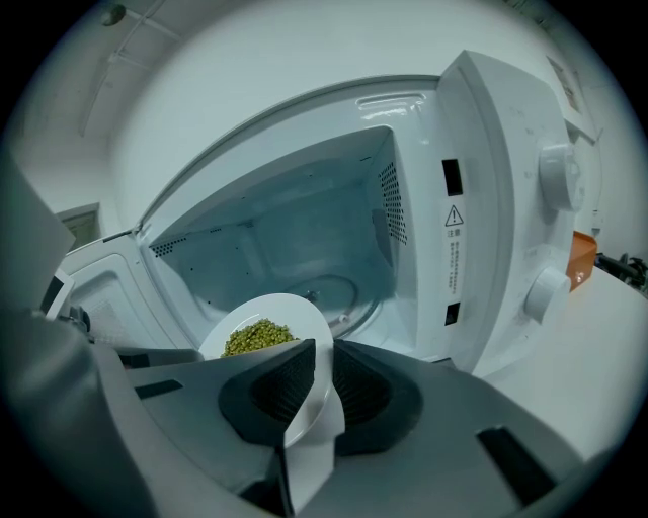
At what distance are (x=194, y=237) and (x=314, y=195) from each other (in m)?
0.240

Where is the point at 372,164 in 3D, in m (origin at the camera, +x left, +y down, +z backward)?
(-0.052, -0.107, -0.146)

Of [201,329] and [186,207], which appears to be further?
[201,329]

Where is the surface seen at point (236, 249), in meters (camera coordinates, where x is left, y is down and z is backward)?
(0.200, -0.030, -0.320)

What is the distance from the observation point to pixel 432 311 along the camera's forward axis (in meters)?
0.102

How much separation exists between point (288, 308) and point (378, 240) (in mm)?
185

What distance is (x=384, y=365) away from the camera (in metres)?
0.067

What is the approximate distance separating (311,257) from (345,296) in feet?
0.584

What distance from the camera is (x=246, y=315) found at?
152 millimetres

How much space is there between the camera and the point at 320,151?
0.281ft

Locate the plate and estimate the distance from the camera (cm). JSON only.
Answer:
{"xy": [274, 315], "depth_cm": 14.7}

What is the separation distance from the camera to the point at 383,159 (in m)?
0.103

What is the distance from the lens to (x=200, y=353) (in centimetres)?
12.8

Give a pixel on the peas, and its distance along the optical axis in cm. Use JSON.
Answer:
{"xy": [258, 337], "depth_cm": 13.4}

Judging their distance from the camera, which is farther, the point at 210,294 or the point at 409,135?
the point at 210,294

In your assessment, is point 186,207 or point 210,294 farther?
point 210,294

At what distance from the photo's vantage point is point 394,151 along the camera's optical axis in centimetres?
7.7

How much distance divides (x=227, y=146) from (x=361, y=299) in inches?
9.10

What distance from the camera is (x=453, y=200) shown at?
73 millimetres
